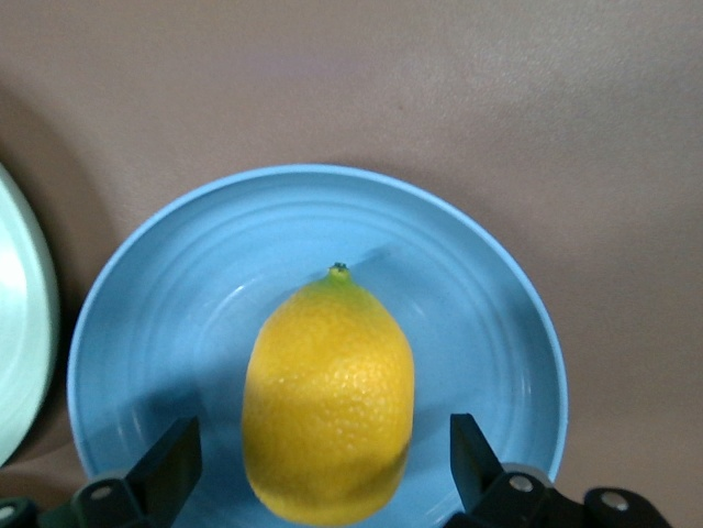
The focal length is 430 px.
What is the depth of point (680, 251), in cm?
17.4
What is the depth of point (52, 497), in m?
0.21
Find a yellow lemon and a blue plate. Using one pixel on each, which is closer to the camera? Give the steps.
Yellow lemon: at (330, 396), depth ~ 12.7 cm
Blue plate: at (220, 286), depth ~ 17.7 cm
Depths: 12.7 < 17.7
Closer: yellow lemon
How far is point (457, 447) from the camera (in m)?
0.14
